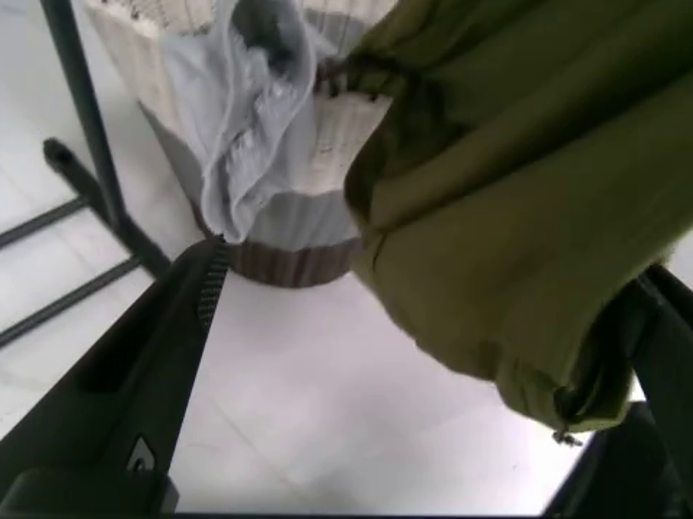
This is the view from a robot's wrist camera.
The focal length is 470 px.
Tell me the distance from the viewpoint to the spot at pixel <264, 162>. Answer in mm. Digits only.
404
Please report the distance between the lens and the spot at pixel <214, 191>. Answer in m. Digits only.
0.431
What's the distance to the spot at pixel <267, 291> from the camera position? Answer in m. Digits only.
0.827
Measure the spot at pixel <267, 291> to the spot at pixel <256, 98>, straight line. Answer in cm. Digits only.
49.6
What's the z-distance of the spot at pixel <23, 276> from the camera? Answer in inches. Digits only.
29.2
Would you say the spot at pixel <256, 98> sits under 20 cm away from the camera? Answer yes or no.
No.
